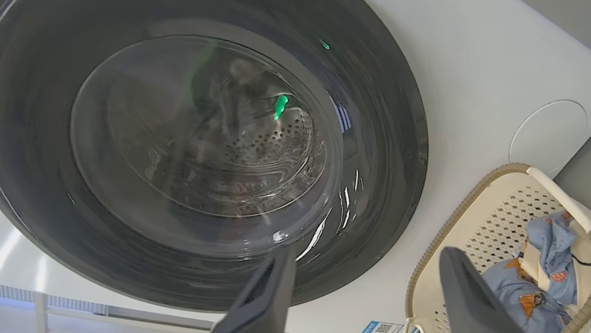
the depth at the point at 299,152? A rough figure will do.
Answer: Along the camera's viewing axis, the point at 299,152 is 48cm out.
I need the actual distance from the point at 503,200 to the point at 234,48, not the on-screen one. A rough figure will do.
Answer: The Euclidean distance from the point at 503,200 to the point at 234,48 measures 37cm.
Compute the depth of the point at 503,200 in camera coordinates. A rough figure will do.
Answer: The distance between the lens and the point at 503,200 is 45cm.
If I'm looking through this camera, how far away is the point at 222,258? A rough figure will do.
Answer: The camera sees the point at 222,258 at a depth of 52cm.
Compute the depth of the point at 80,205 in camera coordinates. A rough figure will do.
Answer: The distance from the camera to the point at 80,205 is 47cm.
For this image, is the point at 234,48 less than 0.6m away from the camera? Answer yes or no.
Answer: Yes.
